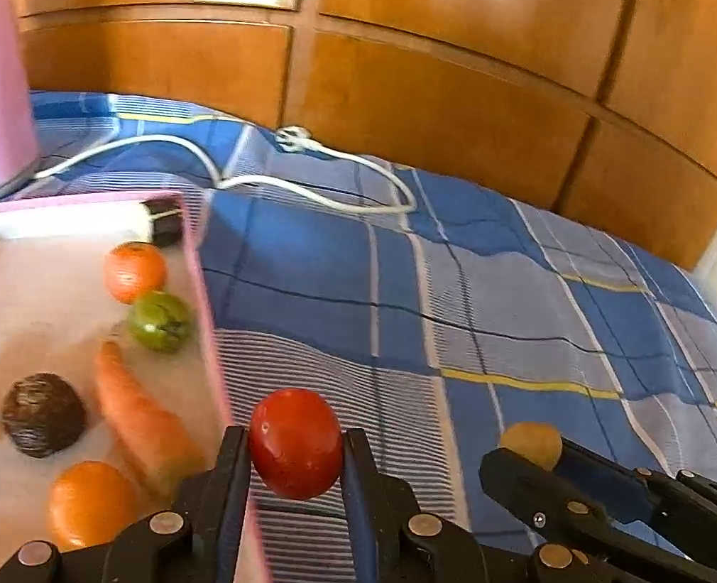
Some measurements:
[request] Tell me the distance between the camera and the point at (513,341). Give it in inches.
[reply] 12.2
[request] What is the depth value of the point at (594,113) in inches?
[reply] 19.1
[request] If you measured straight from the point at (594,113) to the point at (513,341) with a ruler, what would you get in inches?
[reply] 15.1
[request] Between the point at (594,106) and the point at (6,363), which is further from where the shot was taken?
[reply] point at (594,106)
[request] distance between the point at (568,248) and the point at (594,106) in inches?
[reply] 8.1
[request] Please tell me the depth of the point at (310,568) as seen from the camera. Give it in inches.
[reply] 5.9
